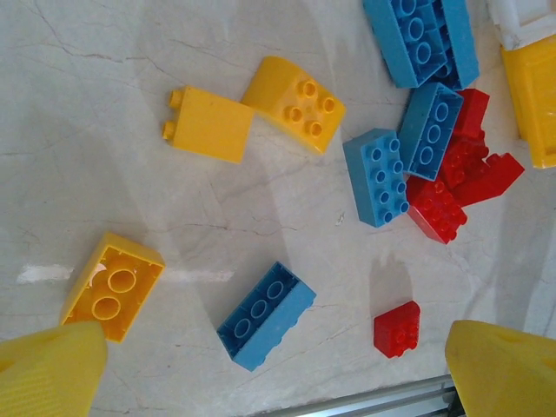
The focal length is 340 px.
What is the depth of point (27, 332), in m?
0.177
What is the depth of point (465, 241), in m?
0.333
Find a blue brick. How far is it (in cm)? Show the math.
Position in the image: (265, 315)
Endpoints: (230, 356), (298, 279)
Size in pixels = sqrt((298 - 230)**2 + (356 - 279)**2) = 103 px
Physical size ~ 6.3 cm
Distance from the camera = focal length * physical size / size in pixels = 340 * 6.3 / 103 = 20.8 cm
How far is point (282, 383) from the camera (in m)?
0.271
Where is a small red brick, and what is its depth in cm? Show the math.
Position in the image: (397, 328)
Endpoints: (373, 343), (419, 322)
Size in pixels = sqrt((419 - 373)**2 + (343 - 322)**2) = 51 px
Physical size ~ 4.5 cm
Distance from the camera = focal length * physical size / size in pixels = 340 * 4.5 / 51 = 30.0 cm
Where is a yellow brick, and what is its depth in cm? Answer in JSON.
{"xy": [114, 285], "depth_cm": 17.0}
